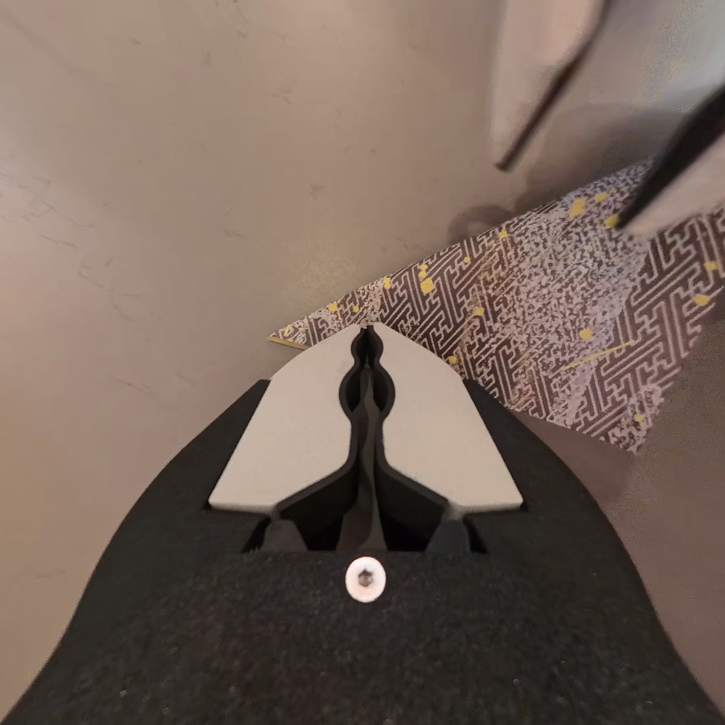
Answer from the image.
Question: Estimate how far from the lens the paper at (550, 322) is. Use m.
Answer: About 0.120 m.

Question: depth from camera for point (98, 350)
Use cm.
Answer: 14.3 cm, roughly.

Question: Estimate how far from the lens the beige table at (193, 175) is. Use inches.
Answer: Somewhere near 6.1 in.

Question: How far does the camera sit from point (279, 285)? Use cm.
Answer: I'd estimate 14.9 cm.

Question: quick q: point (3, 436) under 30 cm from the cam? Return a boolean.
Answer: True

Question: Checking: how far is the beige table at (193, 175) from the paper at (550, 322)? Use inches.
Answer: They're about 6.8 in apart.

